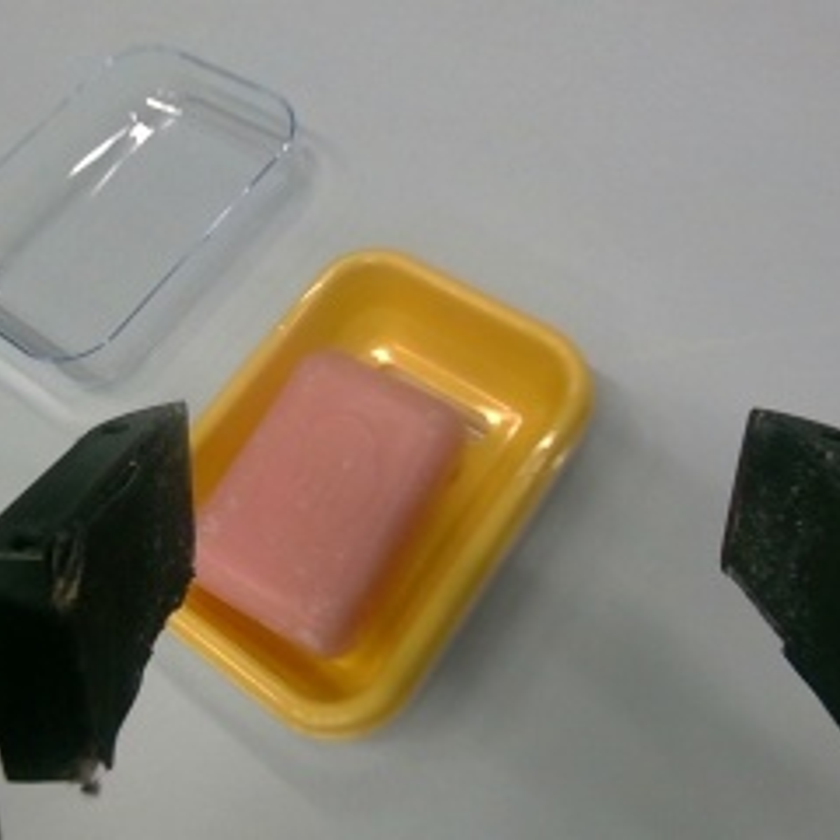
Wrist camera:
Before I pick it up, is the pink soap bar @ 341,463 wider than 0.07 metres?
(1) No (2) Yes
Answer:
(1) No
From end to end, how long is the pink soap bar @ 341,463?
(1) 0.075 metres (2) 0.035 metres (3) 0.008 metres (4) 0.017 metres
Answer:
(1) 0.075 metres
